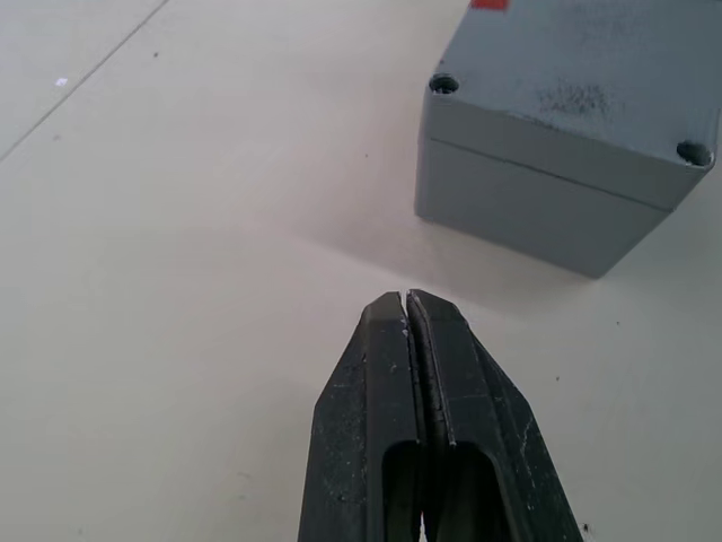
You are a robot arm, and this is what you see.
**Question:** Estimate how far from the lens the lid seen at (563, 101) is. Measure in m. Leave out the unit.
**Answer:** 0.114

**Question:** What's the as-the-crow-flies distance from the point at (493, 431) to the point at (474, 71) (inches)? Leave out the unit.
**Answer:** 3.8

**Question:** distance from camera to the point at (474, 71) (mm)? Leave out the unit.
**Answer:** 120

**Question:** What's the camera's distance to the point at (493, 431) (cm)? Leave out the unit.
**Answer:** 5.9

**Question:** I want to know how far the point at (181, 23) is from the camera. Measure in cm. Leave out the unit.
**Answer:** 23.8

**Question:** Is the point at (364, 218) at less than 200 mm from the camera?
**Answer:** Yes

